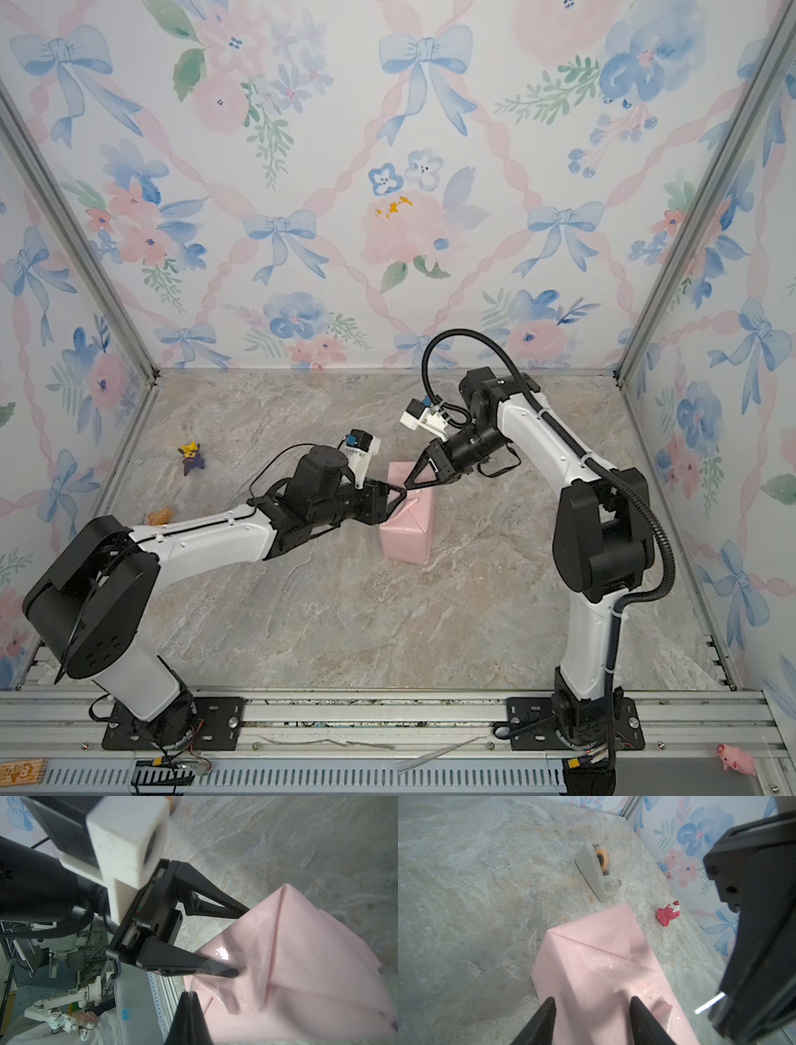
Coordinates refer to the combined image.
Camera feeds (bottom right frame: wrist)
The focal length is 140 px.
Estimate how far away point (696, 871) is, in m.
0.501
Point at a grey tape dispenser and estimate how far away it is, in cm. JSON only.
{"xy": [598, 871], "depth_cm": 28.8}
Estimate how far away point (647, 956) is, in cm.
11.7
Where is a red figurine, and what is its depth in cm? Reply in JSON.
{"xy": [668, 915], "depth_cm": 36.0}
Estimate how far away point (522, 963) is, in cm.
18.6
